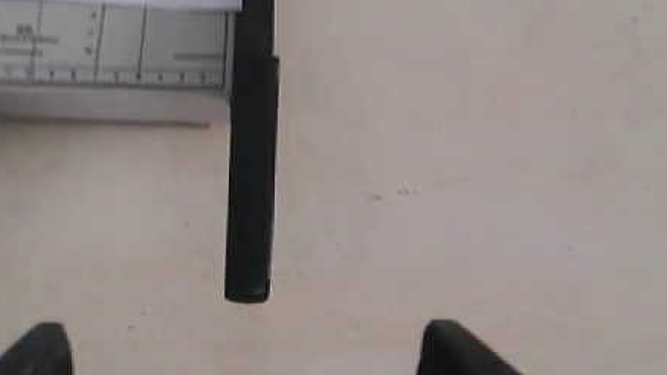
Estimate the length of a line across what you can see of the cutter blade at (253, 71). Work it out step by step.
Real span ≈ 1.9 cm
Edges: (233, 71), (279, 72)
Apparent span = √((279 − 233)² + (72 − 71)²) = 46 px
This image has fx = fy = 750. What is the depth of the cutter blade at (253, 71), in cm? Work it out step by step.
Distance = focal length × real span ÷ apparent span = 750 × 1.9 ÷ 46 = 31.0 cm
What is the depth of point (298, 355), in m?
0.34
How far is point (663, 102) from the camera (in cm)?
39.0
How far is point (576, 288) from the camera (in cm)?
35.2
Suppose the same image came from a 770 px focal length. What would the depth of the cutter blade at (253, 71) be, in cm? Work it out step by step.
Distance = focal length × real span ÷ apparent span = 770 × 1.9 ÷ 46 = 31.8 cm
